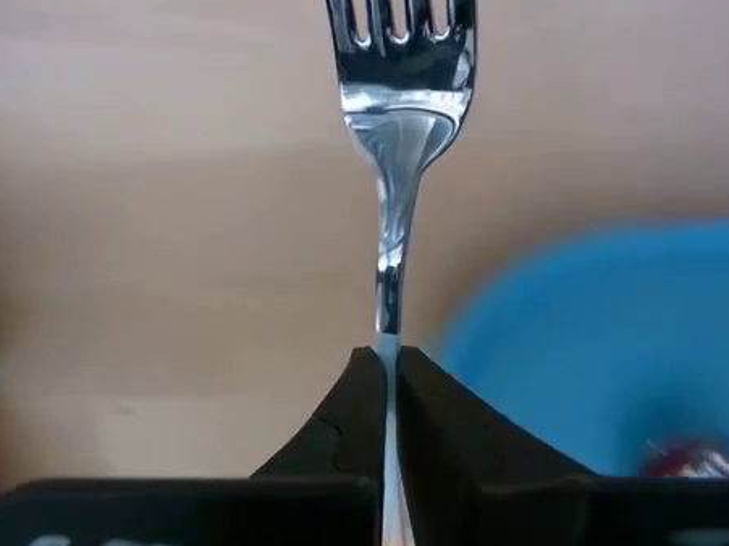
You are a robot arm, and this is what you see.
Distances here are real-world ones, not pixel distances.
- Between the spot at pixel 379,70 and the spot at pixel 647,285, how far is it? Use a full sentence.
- A string stretched from the spot at pixel 647,285 to the spot at pixel 379,70 would measure 137 millimeters.
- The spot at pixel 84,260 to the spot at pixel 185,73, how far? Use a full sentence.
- The distance of the spot at pixel 84,260 from the spot at pixel 185,73 is about 83 millimeters.
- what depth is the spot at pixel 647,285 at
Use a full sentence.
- The photo places the spot at pixel 647,285 at a depth of 187 millimeters.
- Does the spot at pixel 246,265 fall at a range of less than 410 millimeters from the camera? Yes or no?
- yes
